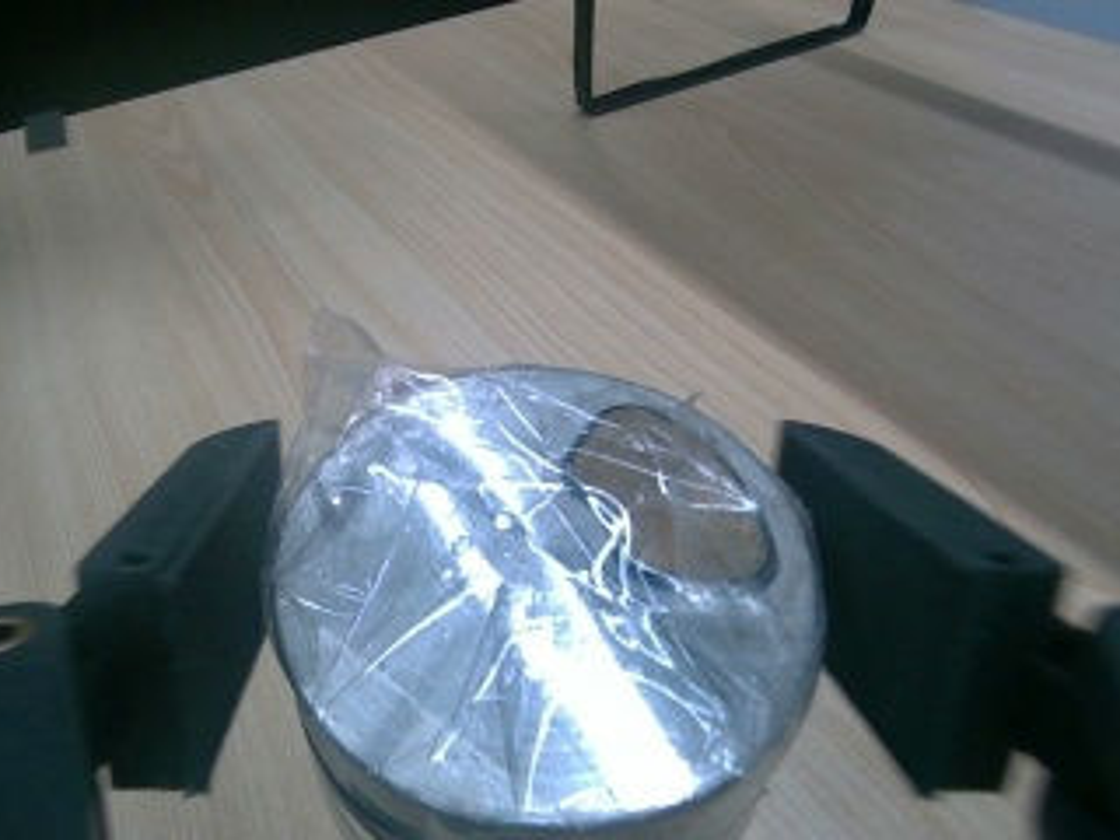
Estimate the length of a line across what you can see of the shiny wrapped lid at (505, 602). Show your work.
Physical size ≈ 5.7 cm
Opposite edges: (273, 558), (819, 663)
Size in the image = √((819 − 273)² + (663 − 558)²) = 556 px
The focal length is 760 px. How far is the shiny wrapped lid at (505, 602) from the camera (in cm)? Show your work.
Distance from the camera = focal length × physical size ÷ size in the image = 760 × 5.7 ÷ 556 = 7.8 cm
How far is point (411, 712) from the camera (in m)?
0.071
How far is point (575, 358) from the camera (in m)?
0.314
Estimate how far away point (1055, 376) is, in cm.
28.8
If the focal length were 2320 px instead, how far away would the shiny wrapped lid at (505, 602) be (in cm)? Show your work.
Distance from the camera = focal length × physical size ÷ size in the image = 2320 × 5.7 ÷ 556 = 23.8 cm
